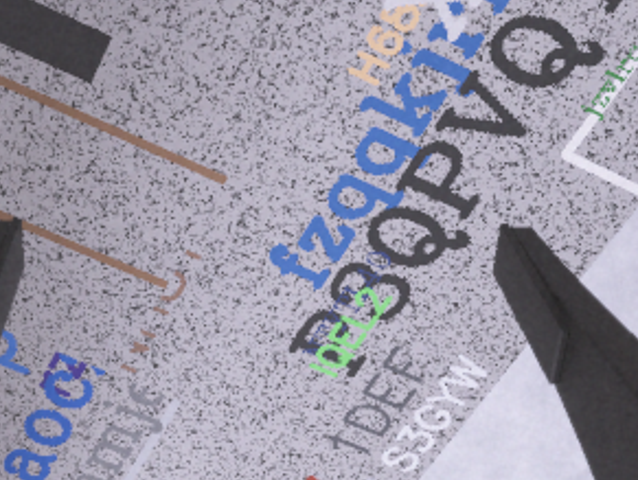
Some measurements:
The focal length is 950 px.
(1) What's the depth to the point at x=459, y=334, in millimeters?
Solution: Roughly 293 mm from the viewpoint.
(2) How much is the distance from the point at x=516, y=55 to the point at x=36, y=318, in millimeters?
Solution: Close to 155 mm.
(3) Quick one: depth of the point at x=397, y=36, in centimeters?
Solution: I'd say 24.3 cm.
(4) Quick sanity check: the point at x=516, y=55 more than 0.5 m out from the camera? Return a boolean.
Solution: False
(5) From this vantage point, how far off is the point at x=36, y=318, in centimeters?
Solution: It's 28.0 cm away.
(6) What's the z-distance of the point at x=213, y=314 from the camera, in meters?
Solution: About 0.284 m.
